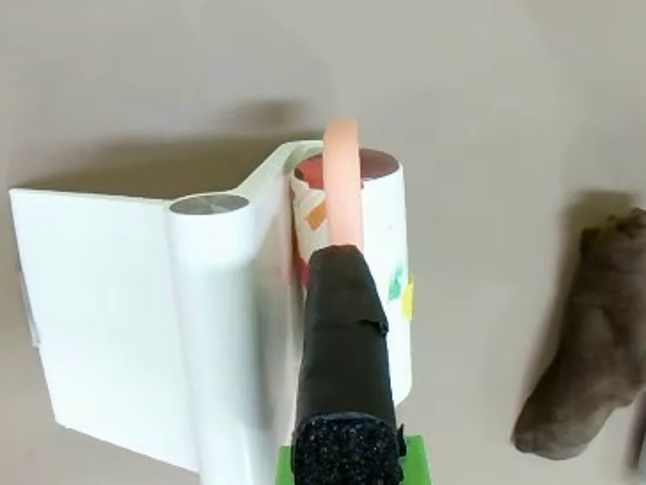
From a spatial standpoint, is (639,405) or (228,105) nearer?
(228,105)

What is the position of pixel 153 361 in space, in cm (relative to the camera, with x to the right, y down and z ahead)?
(-5.8, 4.0, 21.0)

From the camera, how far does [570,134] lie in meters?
0.351

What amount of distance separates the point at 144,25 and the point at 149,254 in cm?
9.5

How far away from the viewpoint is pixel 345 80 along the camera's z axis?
0.911 ft

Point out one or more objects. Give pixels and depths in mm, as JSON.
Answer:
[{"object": "roller handle", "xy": [339, 331], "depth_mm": 145}]

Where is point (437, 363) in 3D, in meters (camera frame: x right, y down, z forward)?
(0.064, 0.067, 0.348)

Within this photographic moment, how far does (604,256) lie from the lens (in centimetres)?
36.0

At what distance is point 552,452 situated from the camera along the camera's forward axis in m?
0.378

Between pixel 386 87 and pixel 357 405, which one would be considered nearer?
pixel 357 405

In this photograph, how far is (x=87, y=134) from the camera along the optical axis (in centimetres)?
23.3

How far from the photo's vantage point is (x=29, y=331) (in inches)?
9.44

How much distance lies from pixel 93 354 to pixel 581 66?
29.8 centimetres

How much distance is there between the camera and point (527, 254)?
359mm

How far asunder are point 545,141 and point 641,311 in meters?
0.116

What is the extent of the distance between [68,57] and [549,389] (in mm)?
334

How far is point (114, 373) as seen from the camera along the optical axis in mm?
223
